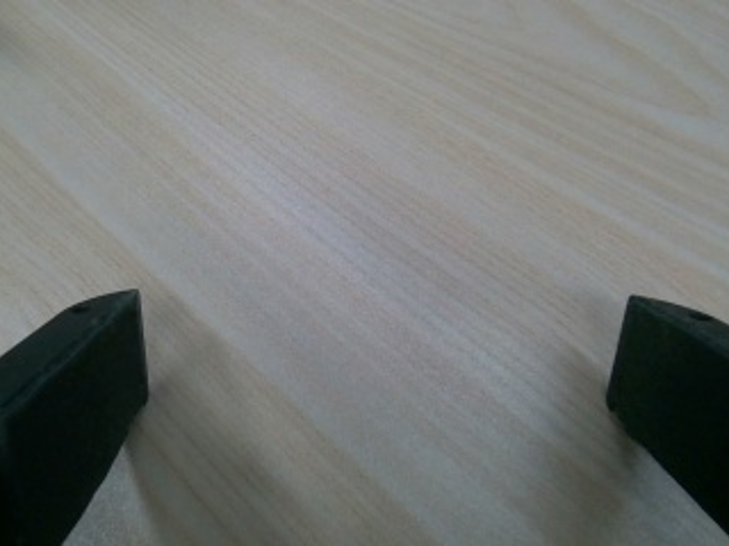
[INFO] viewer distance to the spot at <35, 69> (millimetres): 135
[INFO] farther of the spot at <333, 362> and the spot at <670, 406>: spot at <333, 362>
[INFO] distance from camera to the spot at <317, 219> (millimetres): 117
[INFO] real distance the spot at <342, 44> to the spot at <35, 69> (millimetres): 89
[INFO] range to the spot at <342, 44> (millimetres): 146
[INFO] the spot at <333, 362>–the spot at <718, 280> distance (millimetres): 88
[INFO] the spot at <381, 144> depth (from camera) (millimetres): 129
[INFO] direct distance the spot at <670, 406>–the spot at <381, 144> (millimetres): 85
